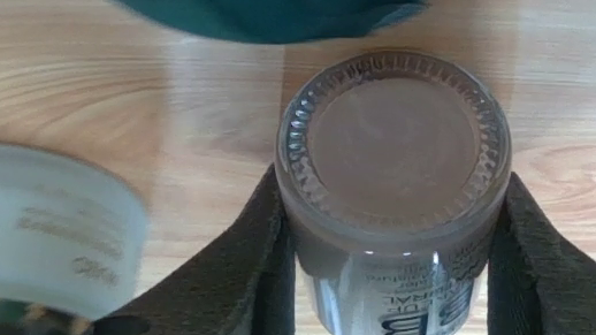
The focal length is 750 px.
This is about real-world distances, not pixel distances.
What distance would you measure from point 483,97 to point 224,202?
0.246 ft

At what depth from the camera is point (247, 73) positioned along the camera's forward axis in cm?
13.2

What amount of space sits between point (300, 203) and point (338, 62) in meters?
0.025

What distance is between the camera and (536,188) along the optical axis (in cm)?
16.7

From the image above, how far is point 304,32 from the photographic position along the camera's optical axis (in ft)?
0.369

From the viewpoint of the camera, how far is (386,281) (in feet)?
0.391

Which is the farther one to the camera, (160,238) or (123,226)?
(160,238)

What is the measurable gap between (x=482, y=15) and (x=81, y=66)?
6.8 cm

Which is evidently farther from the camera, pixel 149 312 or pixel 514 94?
pixel 514 94

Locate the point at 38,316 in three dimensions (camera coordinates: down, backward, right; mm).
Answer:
(26, -143, -45)

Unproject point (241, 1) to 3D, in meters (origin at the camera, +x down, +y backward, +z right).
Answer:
(-0.023, -0.104, -0.008)

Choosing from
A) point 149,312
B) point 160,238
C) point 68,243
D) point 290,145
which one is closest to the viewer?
point 149,312

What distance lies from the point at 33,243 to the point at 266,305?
0.071 metres

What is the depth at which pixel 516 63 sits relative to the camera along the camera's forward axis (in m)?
0.128

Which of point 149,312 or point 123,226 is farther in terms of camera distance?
point 123,226

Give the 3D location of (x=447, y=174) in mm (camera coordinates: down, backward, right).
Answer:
(1, -113, 23)

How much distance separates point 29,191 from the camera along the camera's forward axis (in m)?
0.150

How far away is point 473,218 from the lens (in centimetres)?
11.1

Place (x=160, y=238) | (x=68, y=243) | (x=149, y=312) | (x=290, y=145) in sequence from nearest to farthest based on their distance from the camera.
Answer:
(x=149, y=312)
(x=290, y=145)
(x=68, y=243)
(x=160, y=238)

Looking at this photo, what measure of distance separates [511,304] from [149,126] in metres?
0.077

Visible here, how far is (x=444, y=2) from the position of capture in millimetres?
114

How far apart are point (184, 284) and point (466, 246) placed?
0.150ft

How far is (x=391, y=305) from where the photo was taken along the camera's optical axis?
0.126 meters
